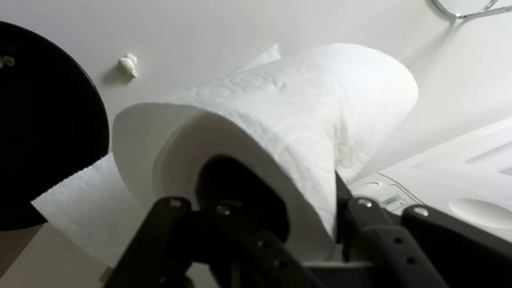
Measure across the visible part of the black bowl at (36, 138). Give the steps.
Real size ≈ 17.1 cm
Opposite edges: (29, 30), (29, 226)
Size in pixels = 226 − 30 = 196 px
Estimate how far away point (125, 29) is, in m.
0.33
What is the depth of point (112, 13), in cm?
32.8
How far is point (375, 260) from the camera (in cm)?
9.3
